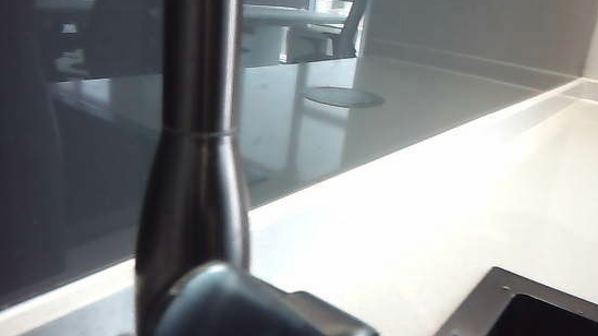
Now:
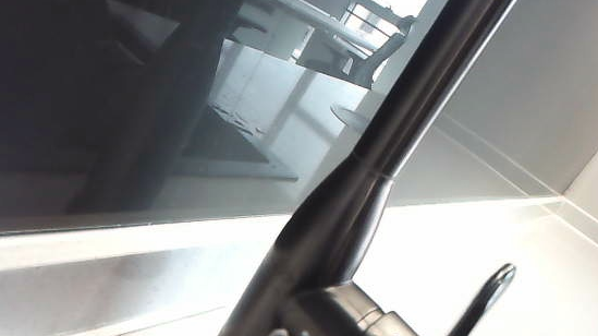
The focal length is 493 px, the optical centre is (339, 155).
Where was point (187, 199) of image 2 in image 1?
[72, 253]
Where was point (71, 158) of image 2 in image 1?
out of view
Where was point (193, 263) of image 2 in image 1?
[100, 322]
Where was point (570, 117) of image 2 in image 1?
out of view
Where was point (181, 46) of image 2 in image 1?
out of view
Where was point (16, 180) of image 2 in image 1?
out of view
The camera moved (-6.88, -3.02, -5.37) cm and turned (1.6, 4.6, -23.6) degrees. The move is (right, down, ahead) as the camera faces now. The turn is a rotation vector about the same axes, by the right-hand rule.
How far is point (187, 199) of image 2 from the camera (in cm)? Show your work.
Match in image 1: (72, 253)
Lens distortion: small
With the camera's turn undone = (72, 253) rotated by (-1.6, -4.6, 23.6) degrees = (-3, 142)
Parallax in x = -3 - 187 = -190 px
Pixels from centre = -3 - 339 = -342 px
Depth = (focal length · move right - pixels from centre · move ahead) / parallax = (493 · (-6.88) - (-342) · (-5.37)) / (-190) = (-3391.84 - 1836.54) / (-190) = -5228.38 / (-190) = 27.5 cm
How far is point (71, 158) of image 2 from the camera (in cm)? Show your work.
Match in image 1: out of view, so can't triangulate
Estimated depth ≈ 21.3 cm
